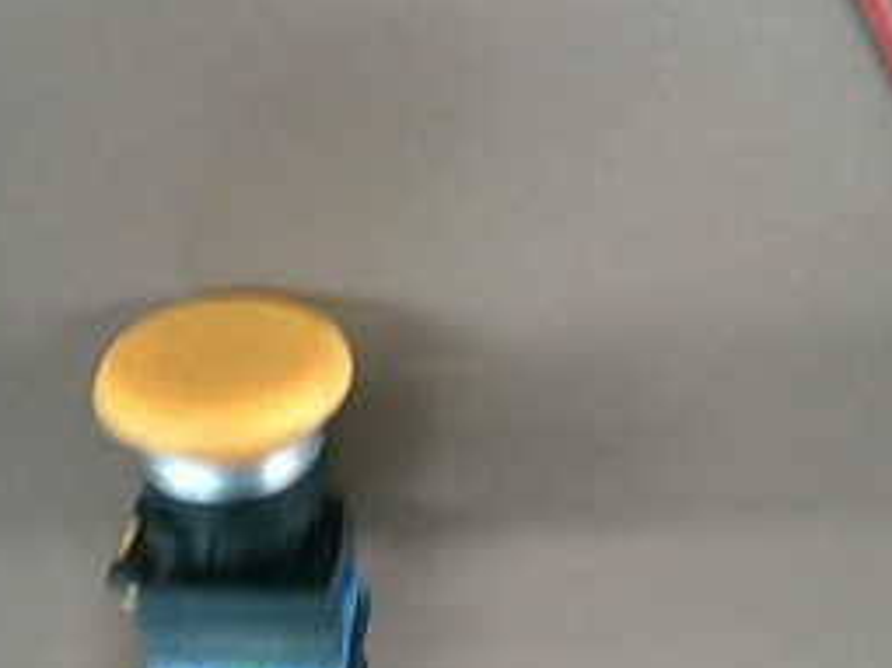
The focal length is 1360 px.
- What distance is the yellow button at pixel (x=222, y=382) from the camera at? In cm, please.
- About 20.4 cm.
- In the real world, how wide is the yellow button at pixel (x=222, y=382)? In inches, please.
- Around 1.5 in, I'd say.
